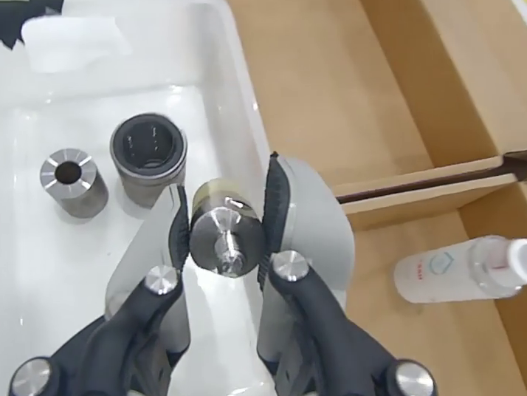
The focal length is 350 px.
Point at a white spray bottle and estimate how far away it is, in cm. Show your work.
Position in the image: (481, 270)
Edge pixels: (484, 236), (490, 299)
Apparent size = sqrt((490 - 484)**2 + (299 - 236)**2) = 63 px
Physical size ~ 4.0 cm
Depth = focal length * physical size / apparent size = 350 * 4.0 / 63 = 22.2 cm
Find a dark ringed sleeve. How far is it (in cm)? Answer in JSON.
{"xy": [146, 155], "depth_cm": 26.9}
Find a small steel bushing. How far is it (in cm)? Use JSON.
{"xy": [74, 180], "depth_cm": 25.7}
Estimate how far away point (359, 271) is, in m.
0.302
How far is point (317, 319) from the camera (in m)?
0.077
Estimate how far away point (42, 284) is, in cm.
26.6
